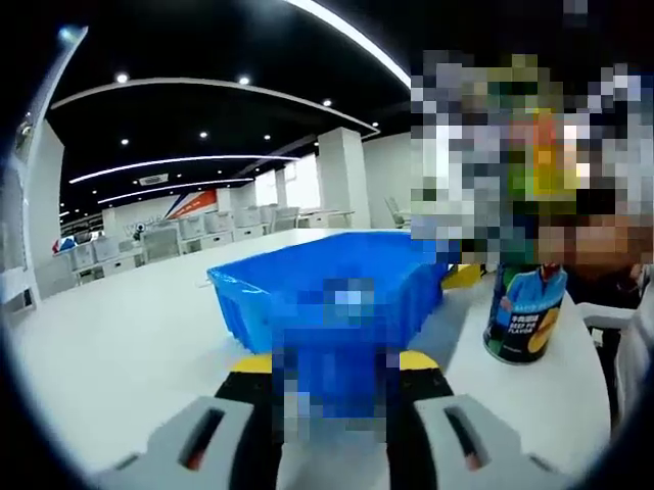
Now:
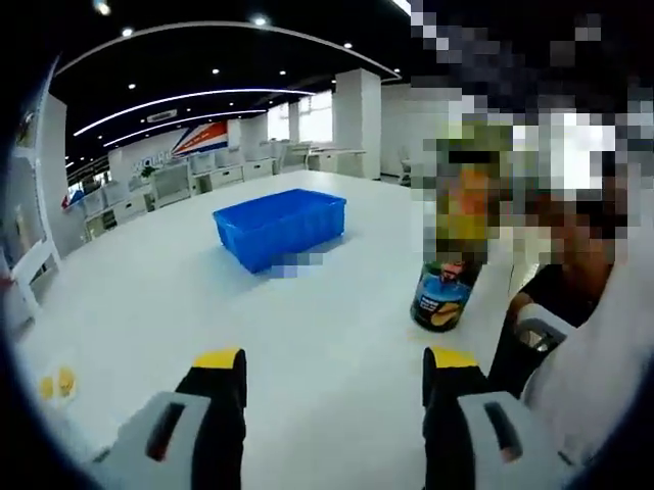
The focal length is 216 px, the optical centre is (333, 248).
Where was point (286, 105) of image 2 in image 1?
[273, 173]
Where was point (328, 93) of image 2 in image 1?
[312, 157]
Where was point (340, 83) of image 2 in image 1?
[323, 145]
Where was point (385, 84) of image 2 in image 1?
[365, 140]
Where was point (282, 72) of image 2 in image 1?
[267, 137]
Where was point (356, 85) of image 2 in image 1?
[338, 145]
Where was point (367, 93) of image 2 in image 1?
[349, 152]
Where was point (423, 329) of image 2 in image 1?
[514, 365]
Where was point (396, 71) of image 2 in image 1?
[375, 126]
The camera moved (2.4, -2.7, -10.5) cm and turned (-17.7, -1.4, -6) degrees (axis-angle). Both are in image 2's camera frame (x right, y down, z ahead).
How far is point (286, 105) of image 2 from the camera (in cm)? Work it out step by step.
Match in image 1: (273, 173)
Lens distortion: too large to triangulate
Depth ≈ 531.0 cm
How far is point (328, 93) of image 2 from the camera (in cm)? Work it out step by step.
Match in image 1: (312, 157)
Lens distortion: too large to triangulate
Depth ≈ 455.2 cm
